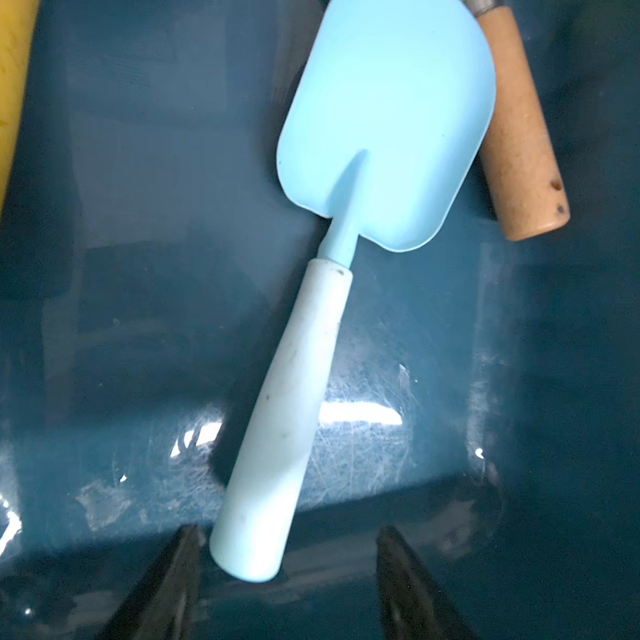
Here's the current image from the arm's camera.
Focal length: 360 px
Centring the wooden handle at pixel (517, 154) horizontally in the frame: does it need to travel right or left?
left
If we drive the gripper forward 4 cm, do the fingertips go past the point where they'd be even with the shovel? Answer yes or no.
no
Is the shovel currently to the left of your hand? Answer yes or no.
no
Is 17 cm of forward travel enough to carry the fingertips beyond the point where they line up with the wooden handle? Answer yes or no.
yes
